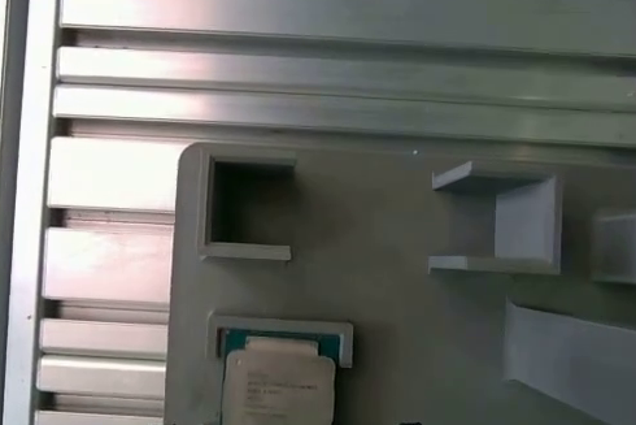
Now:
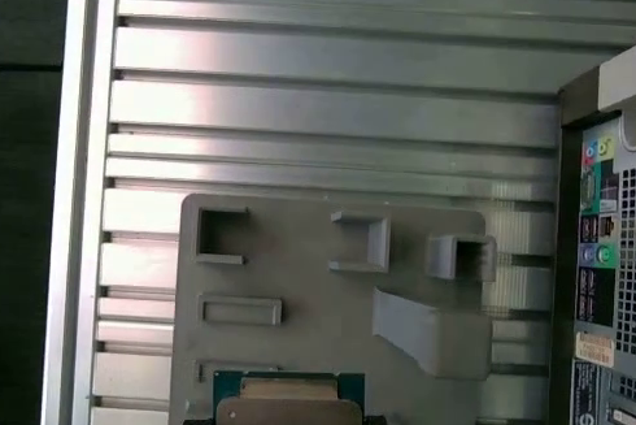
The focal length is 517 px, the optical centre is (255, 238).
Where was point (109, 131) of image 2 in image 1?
[59, 43]
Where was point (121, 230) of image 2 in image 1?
[79, 206]
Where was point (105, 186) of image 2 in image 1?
[53, 133]
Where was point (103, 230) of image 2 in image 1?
[49, 206]
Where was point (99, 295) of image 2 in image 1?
[42, 315]
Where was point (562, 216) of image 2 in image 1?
out of view
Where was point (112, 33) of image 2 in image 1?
out of view
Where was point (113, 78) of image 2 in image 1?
out of view
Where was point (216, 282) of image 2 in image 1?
[238, 293]
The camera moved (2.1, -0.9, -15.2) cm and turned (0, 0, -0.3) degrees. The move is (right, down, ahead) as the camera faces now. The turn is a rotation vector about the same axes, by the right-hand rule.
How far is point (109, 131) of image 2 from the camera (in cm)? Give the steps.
In image 1: (59, 43)
Lens distortion: small
Without the rotation = (59, 43) rotated by (0, 0, 0.3) degrees = (60, 42)
Parallax in y = 42 − 131 = -89 px
Pixels from centre = 42 − 238 = -196 px
Depth = (focal length × move down − pixels from centre × move ahead) / parallax = (517 × (-0.9) − (-196) × (-15.2)) / (-89) = (-465.3 − 2979.2) / (-89) = -3444.5 / (-89) = 38.7 cm
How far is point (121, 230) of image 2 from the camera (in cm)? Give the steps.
In image 1: (79, 206)
Lens distortion: small
Without the rotation = (79, 206) rotated by (0, 0, 0.3) degrees = (79, 205)
Parallax in x = 79 − 121 = -42 px
Pixels from centre = 79 − 255 = -176 px
Depth = (focal length × move right − pixels from centre × move ahead) / parallax = (517 × 2.1 − (-176) × (-15.2)) / (-42) = (1085.7 − 2675.2) / (-42) = -1589.5 / (-42) = 37.8 cm
